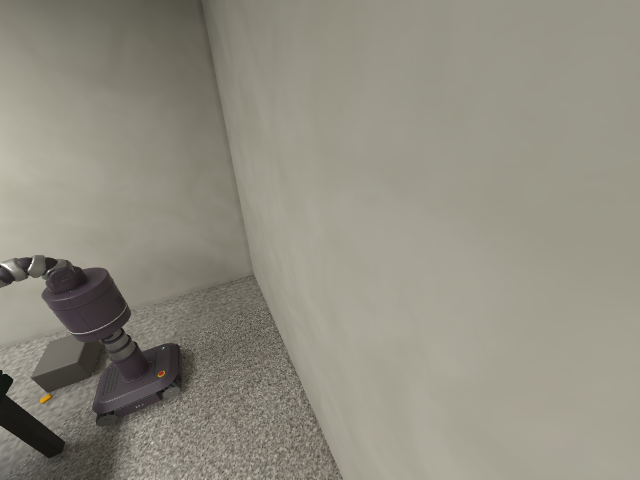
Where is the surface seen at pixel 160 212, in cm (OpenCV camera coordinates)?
(-152.7, -26.3, 230.6)

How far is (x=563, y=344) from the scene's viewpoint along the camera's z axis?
0.281 m

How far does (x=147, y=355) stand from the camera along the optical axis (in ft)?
6.306

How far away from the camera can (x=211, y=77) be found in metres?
2.024

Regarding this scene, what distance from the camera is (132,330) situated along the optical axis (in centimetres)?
237.5

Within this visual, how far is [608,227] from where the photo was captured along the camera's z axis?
22.7 cm

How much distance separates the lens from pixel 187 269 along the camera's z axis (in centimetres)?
268.2

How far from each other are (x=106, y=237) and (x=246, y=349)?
1636 millimetres

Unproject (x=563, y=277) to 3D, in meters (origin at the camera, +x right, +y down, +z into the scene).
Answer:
(0.269, 0.041, 0.266)

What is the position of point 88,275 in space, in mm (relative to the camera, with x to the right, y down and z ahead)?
(-1374, 211, 1429)

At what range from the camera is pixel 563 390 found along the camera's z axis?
293mm

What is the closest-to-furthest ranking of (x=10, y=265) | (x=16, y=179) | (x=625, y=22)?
(x=625, y=22) < (x=10, y=265) < (x=16, y=179)

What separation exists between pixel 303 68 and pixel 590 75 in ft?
2.081

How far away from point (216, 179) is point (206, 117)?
552 millimetres

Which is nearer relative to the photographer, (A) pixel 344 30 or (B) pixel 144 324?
(A) pixel 344 30

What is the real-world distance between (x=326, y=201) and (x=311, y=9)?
462 millimetres

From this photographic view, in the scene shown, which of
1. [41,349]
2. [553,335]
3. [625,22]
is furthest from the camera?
[41,349]

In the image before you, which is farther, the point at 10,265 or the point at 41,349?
the point at 41,349

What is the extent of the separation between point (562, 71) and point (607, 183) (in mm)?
114

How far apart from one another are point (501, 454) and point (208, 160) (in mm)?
2584

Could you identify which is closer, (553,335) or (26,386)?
(553,335)

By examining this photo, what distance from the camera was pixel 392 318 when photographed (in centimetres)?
57.8

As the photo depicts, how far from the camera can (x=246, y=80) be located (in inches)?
48.18
